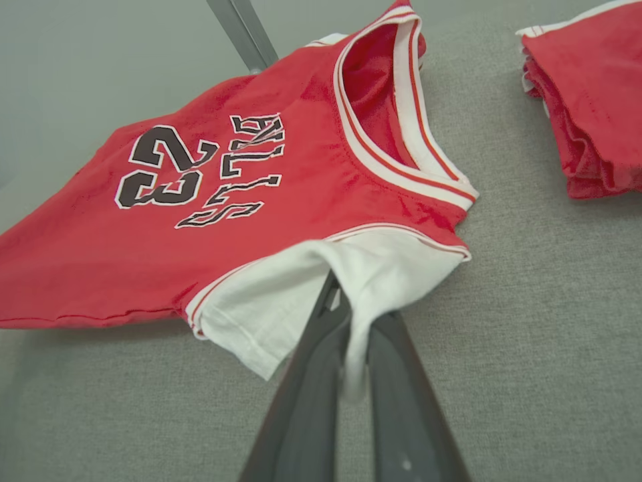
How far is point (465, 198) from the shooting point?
206mm

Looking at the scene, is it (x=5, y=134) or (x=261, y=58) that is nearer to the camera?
(x=261, y=58)

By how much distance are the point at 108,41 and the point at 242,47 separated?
278 millimetres

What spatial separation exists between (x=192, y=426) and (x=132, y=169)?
0.23 metres

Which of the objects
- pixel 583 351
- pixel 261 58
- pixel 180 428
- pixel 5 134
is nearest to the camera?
pixel 583 351

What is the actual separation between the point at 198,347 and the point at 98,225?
0.15 m

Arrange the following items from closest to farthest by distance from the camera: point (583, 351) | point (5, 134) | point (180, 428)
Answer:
point (583, 351)
point (180, 428)
point (5, 134)

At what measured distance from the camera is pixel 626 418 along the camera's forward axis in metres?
0.14

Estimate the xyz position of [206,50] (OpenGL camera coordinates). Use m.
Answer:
(-0.238, 0.395, -0.689)

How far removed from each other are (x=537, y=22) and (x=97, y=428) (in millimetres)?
496

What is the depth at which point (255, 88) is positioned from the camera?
33.7 cm

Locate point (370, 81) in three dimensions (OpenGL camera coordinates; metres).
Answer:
(0.040, 0.128, -0.261)

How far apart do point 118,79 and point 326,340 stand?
2.985 feet

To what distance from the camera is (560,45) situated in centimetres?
18.9

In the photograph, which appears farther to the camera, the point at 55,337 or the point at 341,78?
the point at 55,337

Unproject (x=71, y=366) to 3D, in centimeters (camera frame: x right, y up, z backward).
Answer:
(-20.2, -10.2, -27.2)

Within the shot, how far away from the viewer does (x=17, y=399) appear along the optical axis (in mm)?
282

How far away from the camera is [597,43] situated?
0.18 m

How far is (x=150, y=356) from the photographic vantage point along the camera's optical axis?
24.5 centimetres

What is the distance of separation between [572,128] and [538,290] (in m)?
0.09

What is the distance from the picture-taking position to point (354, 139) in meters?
0.24

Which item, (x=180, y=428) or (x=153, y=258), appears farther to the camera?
(x=153, y=258)

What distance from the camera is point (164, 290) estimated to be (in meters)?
0.22
